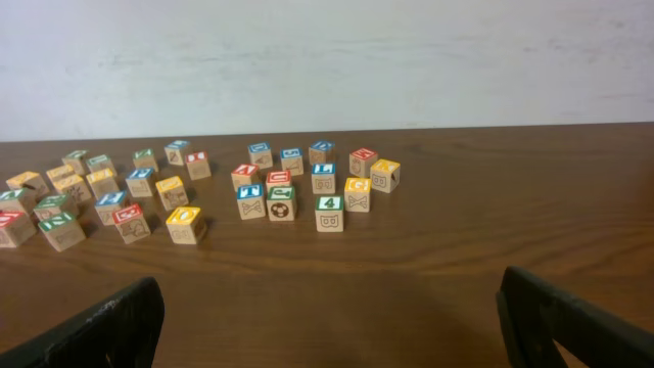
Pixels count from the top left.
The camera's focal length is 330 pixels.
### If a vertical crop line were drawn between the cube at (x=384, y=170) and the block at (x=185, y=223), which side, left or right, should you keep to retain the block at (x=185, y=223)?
Left.

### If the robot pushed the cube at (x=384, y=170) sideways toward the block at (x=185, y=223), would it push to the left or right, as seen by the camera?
Left.

